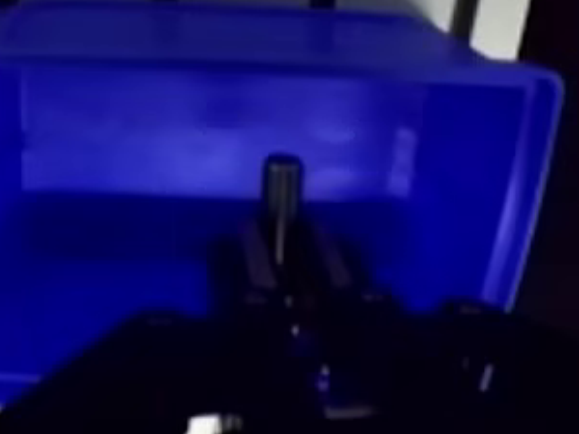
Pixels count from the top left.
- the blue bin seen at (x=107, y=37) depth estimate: 17.0cm
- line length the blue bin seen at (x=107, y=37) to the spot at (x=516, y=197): 11.3cm
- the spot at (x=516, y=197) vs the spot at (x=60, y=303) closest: The spot at (x=516, y=197)
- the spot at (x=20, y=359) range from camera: 20.0cm
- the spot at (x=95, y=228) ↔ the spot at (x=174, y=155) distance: 3.7cm
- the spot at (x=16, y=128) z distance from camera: 22.6cm
